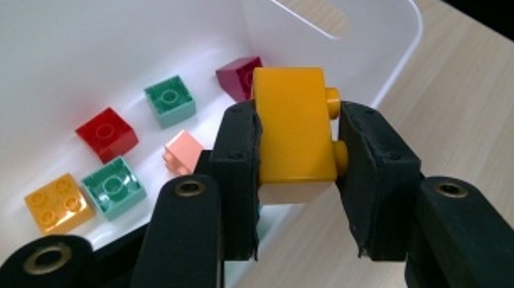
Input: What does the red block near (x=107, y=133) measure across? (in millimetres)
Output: 30 millimetres.
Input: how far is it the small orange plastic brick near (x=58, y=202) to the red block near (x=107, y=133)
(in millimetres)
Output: 59 millimetres.
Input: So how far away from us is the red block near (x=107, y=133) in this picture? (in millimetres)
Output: 279 millimetres.
